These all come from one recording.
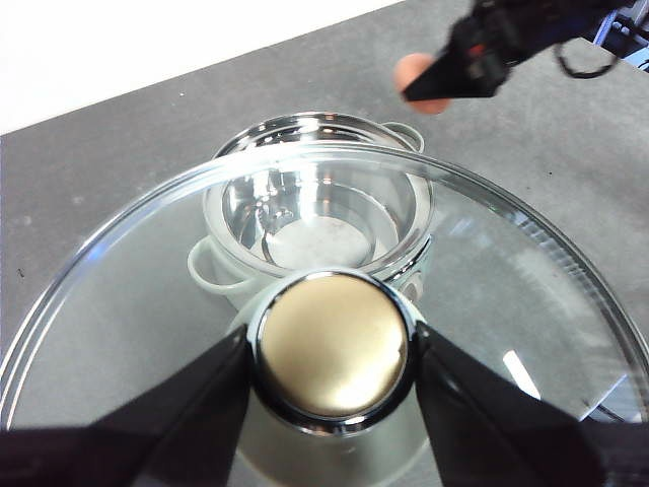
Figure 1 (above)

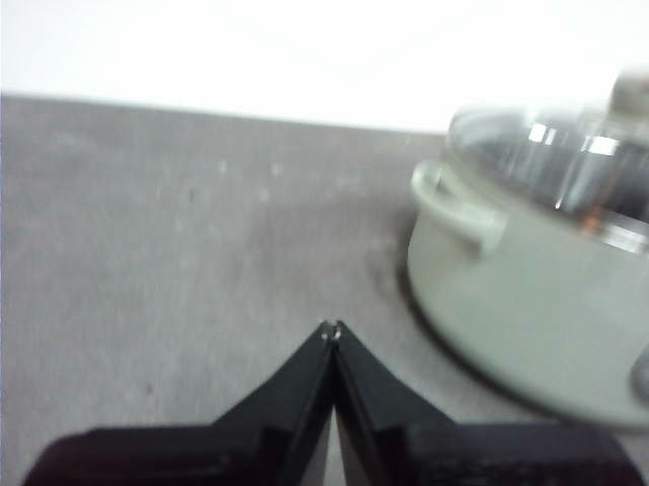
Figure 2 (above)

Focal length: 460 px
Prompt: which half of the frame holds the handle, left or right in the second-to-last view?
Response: Left

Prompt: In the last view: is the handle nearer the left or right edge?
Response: Right

